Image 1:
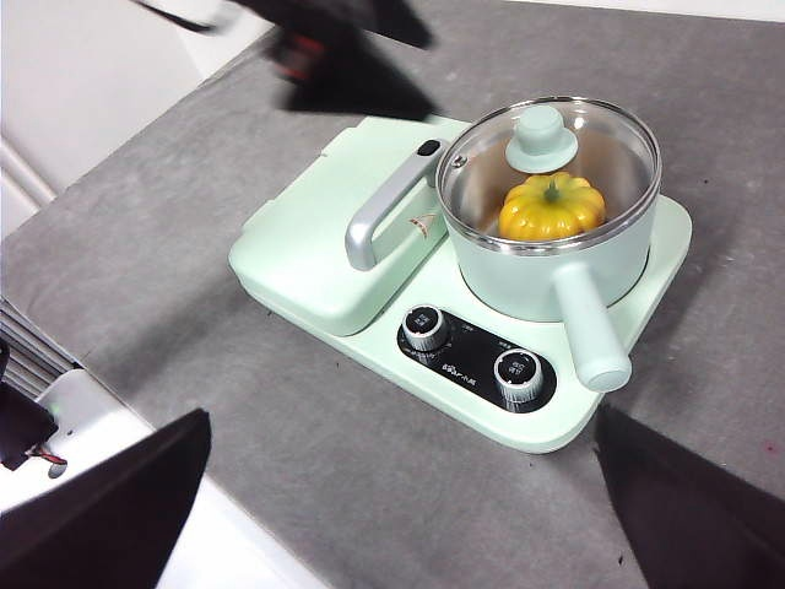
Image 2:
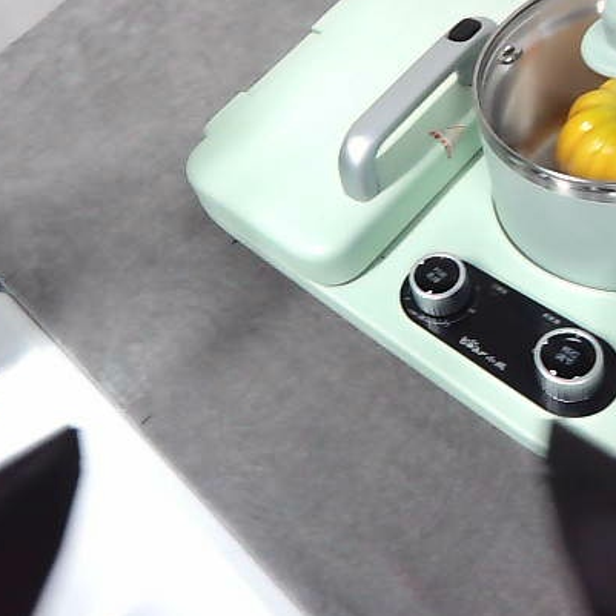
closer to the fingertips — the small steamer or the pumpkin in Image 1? the small steamer
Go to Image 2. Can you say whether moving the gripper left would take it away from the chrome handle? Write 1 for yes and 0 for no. 1
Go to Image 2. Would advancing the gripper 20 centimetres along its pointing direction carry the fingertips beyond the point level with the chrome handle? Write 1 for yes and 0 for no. 0
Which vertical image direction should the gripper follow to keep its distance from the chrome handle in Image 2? down
